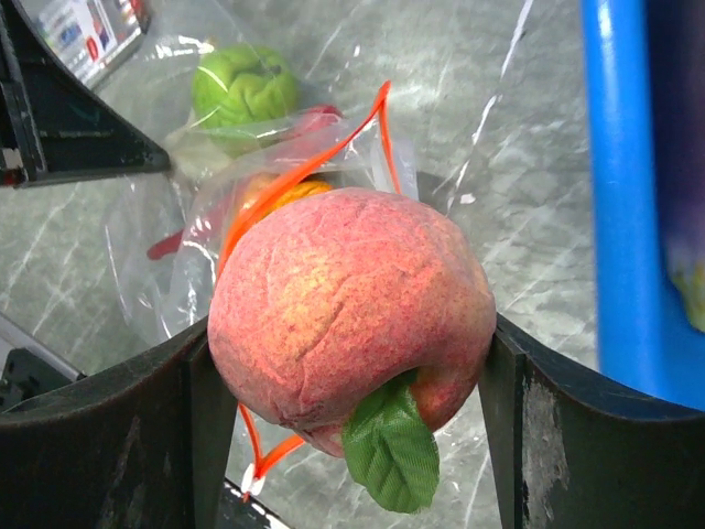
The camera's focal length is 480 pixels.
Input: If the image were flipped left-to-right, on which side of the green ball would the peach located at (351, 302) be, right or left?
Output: left
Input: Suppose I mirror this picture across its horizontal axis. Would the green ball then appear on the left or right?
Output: left
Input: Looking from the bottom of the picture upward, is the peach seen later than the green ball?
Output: no
